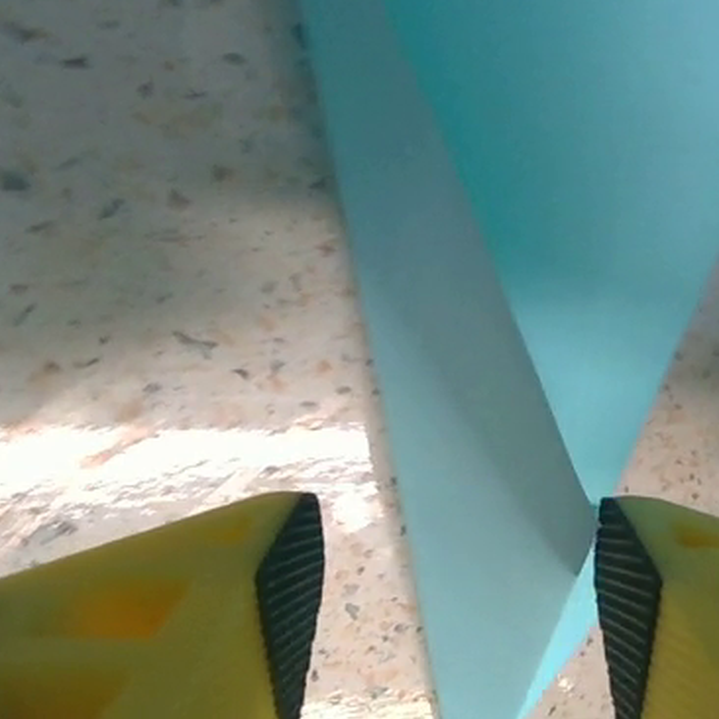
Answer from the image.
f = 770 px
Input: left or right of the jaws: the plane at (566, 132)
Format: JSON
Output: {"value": "right"}
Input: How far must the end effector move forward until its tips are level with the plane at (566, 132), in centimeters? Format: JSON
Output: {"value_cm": 5.5}
